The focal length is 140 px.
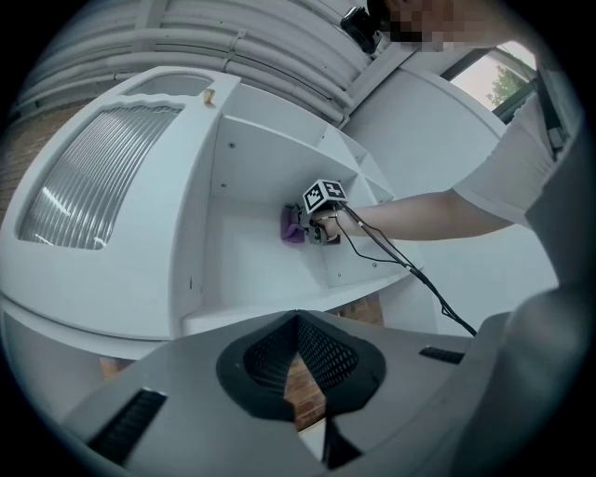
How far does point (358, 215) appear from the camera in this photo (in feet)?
0.97

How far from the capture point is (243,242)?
0.38 meters

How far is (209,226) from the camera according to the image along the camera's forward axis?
0.34 m

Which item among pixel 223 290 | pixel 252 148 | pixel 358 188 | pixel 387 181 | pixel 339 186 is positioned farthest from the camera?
pixel 387 181

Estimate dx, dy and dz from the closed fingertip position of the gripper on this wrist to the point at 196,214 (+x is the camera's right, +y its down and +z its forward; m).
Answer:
(-0.153, -0.088, 0.066)

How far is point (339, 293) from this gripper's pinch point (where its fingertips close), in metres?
0.08

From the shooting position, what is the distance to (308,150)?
11.72 inches

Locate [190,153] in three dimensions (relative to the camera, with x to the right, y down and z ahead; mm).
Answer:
(-115, -92, 115)

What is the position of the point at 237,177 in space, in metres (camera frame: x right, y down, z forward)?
(-0.157, -0.158, 0.331)

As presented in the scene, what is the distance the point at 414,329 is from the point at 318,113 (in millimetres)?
1562

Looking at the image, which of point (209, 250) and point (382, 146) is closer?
point (209, 250)

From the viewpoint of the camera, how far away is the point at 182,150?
4.38 inches

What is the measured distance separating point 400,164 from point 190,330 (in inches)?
47.18

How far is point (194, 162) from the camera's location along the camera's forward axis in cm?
11.5

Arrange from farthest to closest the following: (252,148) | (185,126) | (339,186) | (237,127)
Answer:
(339,186)
(252,148)
(237,127)
(185,126)

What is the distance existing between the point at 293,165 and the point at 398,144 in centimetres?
97.8

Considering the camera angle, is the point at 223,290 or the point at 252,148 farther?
the point at 223,290

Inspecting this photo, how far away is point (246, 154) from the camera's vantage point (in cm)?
27.5

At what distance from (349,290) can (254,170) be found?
0.33 m

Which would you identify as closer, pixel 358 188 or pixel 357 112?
pixel 358 188

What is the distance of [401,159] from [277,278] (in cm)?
107.7

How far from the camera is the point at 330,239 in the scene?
0.37m

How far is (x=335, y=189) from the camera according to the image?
329 mm

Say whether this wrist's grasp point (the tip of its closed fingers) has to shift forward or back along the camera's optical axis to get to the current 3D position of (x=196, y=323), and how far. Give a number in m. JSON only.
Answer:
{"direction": "back", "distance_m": 0.025}

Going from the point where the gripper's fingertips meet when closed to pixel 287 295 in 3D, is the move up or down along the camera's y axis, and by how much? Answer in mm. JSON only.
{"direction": "down", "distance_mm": 112}

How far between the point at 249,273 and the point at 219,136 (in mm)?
324

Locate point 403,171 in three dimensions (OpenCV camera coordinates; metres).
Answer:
(0.709, -0.447, 0.761)
